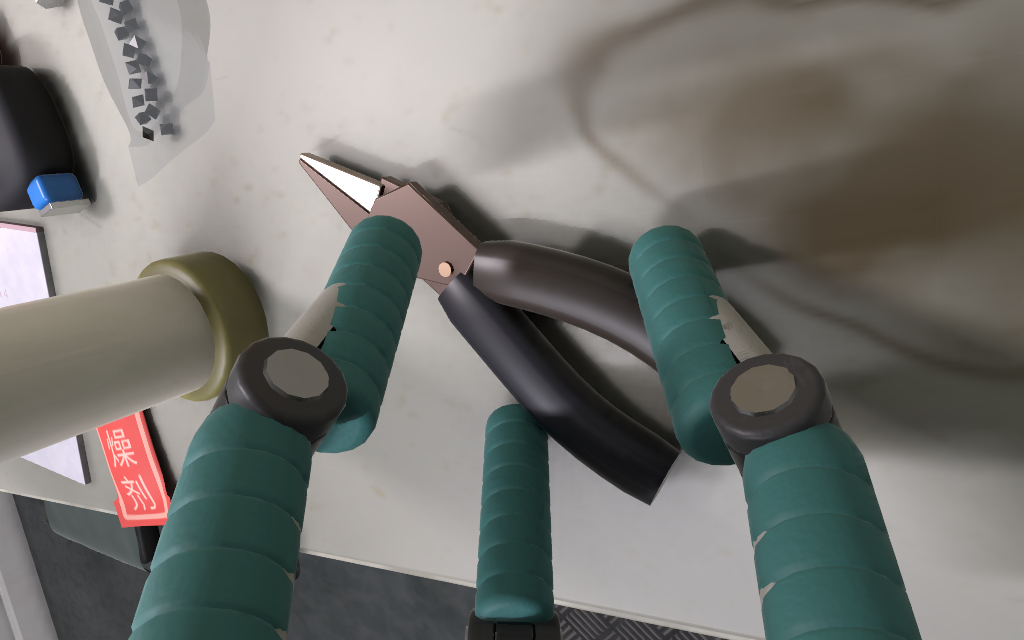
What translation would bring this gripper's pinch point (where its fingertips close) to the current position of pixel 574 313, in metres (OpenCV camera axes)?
(0.010, -0.007, 0.007)

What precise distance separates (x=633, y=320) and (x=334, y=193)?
79 mm

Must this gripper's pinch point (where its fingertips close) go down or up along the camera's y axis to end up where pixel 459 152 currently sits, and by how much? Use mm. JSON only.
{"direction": "up", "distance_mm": 43}

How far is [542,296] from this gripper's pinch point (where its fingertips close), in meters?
0.01

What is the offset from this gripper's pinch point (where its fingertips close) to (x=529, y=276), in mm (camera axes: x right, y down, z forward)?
(2, -15, 10)

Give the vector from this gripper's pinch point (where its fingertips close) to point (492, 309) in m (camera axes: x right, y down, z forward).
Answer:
(-0.006, -0.008, 0.017)

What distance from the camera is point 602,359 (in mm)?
147

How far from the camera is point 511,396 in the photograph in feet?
0.53

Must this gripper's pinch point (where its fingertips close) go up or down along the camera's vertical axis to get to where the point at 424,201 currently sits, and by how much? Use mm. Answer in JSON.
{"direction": "up", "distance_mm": 31}

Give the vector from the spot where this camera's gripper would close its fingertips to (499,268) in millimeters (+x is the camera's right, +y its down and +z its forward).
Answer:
(-4, -16, 13)

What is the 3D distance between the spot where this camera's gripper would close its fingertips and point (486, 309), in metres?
0.02

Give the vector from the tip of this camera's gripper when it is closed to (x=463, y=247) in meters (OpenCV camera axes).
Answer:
(-0.012, -0.021, 0.017)

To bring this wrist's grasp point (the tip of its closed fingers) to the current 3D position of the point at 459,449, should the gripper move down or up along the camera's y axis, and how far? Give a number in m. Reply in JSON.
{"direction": "down", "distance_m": 0.027}

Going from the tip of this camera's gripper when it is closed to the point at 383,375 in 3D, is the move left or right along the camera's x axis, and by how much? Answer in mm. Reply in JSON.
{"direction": "left", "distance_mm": 20}

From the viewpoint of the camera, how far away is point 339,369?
8.9cm

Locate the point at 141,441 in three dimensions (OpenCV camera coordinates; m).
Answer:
(-0.127, 0.042, 0.237)

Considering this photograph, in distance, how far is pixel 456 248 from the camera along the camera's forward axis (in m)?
0.15

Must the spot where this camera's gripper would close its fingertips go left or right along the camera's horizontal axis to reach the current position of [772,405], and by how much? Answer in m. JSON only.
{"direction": "right", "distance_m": 0.029}
